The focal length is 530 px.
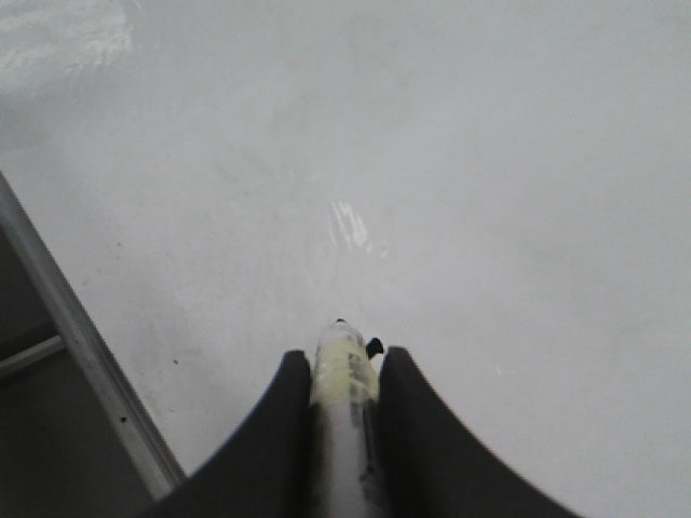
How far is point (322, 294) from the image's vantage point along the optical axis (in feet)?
0.76

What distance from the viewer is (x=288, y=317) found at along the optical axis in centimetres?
23.7

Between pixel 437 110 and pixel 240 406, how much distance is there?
15.7 cm

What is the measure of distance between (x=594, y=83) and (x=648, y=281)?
0.242ft

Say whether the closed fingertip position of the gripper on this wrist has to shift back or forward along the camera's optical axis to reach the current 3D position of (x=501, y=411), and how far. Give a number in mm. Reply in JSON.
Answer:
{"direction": "forward", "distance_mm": 71}

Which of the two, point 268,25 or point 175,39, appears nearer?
point 268,25

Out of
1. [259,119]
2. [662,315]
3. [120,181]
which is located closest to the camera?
[662,315]

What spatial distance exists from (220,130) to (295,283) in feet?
0.32

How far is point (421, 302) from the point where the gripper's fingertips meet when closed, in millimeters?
97

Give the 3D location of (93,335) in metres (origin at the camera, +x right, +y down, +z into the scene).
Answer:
(-0.141, 0.048, 0.292)

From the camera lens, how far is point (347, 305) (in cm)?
22.5

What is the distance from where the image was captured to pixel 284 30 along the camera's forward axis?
272 millimetres

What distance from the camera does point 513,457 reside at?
184 millimetres

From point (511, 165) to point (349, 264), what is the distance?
7.8 centimetres

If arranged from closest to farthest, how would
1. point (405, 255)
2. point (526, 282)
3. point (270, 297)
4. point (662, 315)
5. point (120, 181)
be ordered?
point (662, 315), point (526, 282), point (405, 255), point (270, 297), point (120, 181)

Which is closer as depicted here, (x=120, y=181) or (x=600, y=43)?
(x=600, y=43)

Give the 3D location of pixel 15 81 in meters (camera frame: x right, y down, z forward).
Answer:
(-0.243, -0.121, 0.388)

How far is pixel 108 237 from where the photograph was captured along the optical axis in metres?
0.30

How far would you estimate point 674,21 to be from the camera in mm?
185

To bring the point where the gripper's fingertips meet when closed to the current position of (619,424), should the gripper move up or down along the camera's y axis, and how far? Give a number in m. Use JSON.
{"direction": "down", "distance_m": 0.025}

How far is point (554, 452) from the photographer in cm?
17.8

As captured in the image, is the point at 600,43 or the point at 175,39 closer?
the point at 600,43

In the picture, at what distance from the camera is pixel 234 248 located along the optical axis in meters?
0.26

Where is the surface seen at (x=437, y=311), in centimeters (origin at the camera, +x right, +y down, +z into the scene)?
(3.4, 2.5, 20.6)

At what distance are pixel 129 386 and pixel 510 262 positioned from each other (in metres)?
0.20

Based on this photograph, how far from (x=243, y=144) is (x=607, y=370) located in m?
0.19

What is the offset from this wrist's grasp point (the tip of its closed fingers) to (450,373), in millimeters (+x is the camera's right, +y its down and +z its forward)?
(37, 16, 82)
